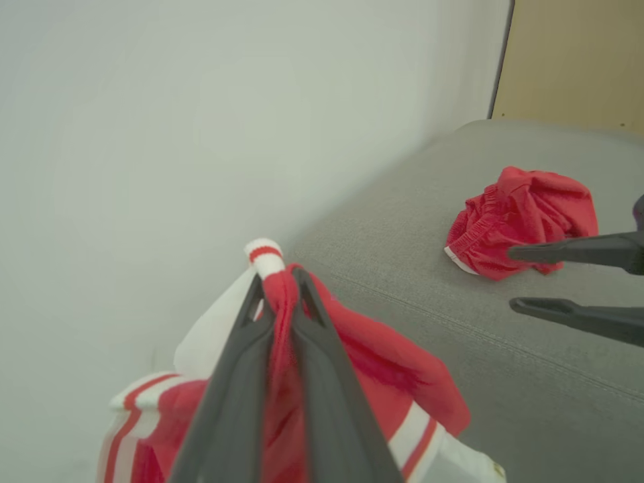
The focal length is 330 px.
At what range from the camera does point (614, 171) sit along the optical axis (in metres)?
0.72

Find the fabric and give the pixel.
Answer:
(382,363)

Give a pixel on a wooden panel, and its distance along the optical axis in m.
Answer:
[603,61], 1.138 m

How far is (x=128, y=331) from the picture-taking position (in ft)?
1.45

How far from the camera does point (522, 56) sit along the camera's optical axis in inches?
50.30

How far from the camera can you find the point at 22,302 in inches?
12.56

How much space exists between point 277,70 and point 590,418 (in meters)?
0.58

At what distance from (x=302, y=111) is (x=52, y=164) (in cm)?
40.1

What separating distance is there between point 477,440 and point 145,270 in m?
0.47

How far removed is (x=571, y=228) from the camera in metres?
0.39

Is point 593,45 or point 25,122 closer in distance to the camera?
point 25,122

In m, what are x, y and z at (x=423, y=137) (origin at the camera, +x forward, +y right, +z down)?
(1.074, 0.325, -0.337)

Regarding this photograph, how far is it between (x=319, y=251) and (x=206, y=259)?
18.4 centimetres

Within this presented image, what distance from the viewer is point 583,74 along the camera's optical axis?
1182mm

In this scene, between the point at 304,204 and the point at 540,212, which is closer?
the point at 540,212

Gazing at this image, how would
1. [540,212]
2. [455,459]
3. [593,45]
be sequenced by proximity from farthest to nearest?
[593,45] → [540,212] → [455,459]

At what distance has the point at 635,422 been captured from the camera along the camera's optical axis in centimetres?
30.7

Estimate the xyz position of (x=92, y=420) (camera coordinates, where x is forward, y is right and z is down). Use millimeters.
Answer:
(434, -329, 261)

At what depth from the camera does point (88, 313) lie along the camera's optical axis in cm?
38.5
